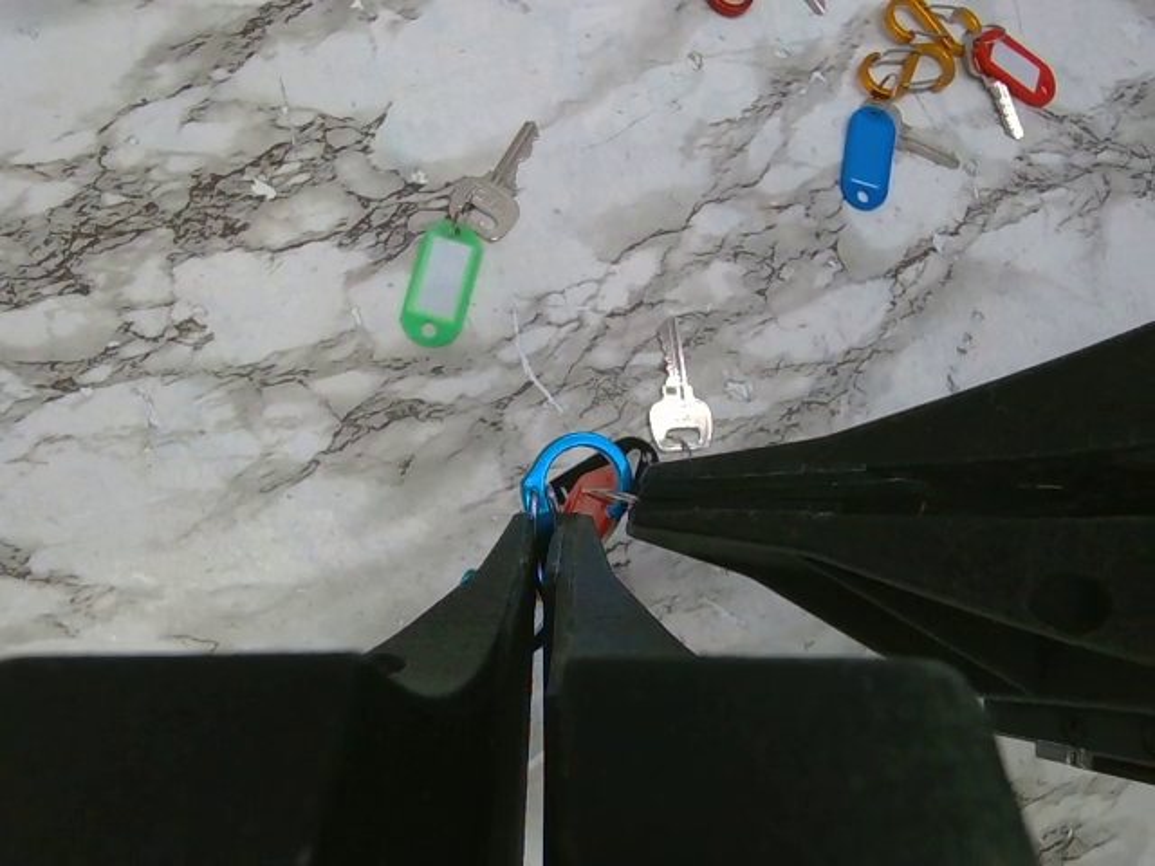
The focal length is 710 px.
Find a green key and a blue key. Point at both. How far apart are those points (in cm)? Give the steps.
Green key: pixel (446, 282), depth ≈ 26.0 cm
Blue key: pixel (867, 157), depth ≈ 30.6 cm
Gap in the image plane ≈ 18.6 cm
Depth gap = 30.6 - 26.0 = 4.6 cm
Total distance = √(gap in the image plane² + depth gap²) = √(18.6² + 4.6²) = 19.2 cm
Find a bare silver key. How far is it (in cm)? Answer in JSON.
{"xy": [677, 408], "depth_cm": 27.2}
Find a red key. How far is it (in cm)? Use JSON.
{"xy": [1011, 67], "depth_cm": 33.2}
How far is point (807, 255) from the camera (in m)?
0.296
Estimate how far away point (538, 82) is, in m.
0.283
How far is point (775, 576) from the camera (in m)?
0.147
